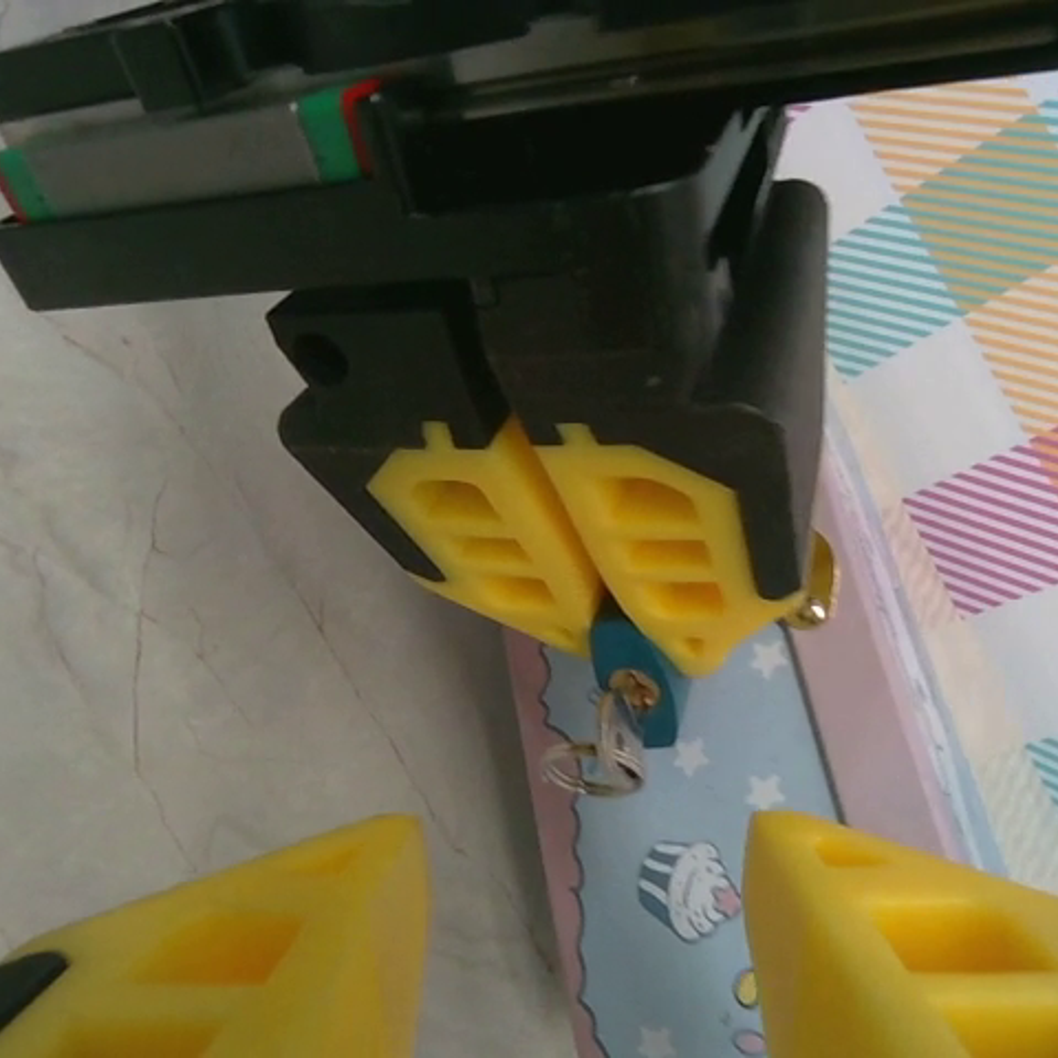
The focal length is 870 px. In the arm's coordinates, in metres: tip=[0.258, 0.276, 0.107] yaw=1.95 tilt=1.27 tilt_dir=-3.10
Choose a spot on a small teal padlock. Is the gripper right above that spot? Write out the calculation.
Small teal padlock: pixel (642, 657)
Spot straight below the gripper: (174, 981)
Error right in the image ≈ 0.018 m
Error up in the image ≈ 0.035 m
Image right, in the arm's axes = (cos(yaw), sin(yaw)) = (cos(1.95), sin(1.95)) = (-0.370, 0.929)
Image up, in the arm's axes = (-sin(yaw), cos(yaw)) = (-0.929, -0.370)
Move = error right × image right + error up × image up = 0.018 × (-0.370, 0.929) + 0.035 × (-0.929, -0.370) = (-0.039, 0.004) m
Goal = tip + move = (0.258, 0.276) + (-0.039, 0.004) = (0.219, 0.280) m
Length of the move = √((-0.039)² + 0.004²) = 0.039 m
Lined up (within 0.02 m)? 0.039 ≥ 0.02, so no
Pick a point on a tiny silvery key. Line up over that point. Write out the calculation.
Tiny silvery key: pixel (629, 706)
Spot straight below the gripper: (174, 981)
Error right in the image ≈ 0.024 m
Error up in the image ≈ 0.031 m
Image right, in the arm's axes = (cos(yaw), sin(yaw)) = (cos(1.95), sin(1.95)) = (-0.370, 0.929)
Image up, in the arm's axes = (-sin(yaw), cos(yaw)) = (-0.929, -0.370)
Move = error right × image right + error up × image up = 0.024 × (-0.370, 0.929) + 0.031 × (-0.929, -0.370) = (-0.038, 0.011) m
Goal = tip + move = (0.258, 0.276) + (-0.038, 0.011) = (0.220, 0.287) m
Length of the move = √((-0.038)² + 0.011²) = 0.040 m
Lined up already (within 0.02 m)? 0.040 ≥ 0.02, so no
